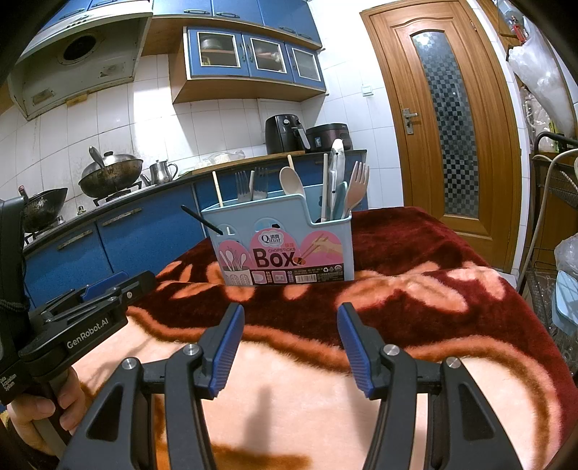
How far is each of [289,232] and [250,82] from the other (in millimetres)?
1261

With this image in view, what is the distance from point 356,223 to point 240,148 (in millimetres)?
1199

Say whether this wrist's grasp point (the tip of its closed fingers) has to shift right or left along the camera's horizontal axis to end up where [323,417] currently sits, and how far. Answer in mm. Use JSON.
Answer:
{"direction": "right", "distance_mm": 20}

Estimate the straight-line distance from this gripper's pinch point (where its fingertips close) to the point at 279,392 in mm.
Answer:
65

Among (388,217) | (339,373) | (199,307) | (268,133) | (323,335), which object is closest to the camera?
(339,373)

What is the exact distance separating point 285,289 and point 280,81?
1403 mm

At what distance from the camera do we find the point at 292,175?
27.4 centimetres

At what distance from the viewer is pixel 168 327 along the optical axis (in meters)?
0.229

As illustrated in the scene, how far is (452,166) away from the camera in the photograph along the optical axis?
103.5 centimetres

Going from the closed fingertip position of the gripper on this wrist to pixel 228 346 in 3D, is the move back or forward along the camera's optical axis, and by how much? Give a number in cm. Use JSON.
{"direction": "back", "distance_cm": 4.2}

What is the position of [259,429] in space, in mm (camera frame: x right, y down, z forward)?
(-19, 114, 107)

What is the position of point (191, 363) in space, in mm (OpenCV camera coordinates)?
(-36, 41, 67)

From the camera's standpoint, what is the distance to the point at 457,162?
0.997 m

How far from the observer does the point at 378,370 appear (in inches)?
2.64

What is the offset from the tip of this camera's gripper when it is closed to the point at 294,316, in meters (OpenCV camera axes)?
(0.004, 0.029, 0.085)

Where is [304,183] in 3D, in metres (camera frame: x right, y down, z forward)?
(0.078, -0.347, 1.109)

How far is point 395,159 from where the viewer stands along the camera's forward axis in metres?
1.312

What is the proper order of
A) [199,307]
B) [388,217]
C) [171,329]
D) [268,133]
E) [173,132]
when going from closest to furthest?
[171,329], [199,307], [388,217], [173,132], [268,133]

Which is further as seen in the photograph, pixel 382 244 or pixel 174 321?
pixel 382 244

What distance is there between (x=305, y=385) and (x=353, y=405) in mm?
38

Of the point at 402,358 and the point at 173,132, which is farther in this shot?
the point at 173,132

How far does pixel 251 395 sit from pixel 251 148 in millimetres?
1536

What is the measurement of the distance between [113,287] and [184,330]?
110 mm

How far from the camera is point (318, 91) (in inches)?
53.75

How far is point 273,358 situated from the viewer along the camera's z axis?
0.553 feet

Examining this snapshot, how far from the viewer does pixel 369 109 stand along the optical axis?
1.259 m

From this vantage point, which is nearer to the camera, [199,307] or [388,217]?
[199,307]
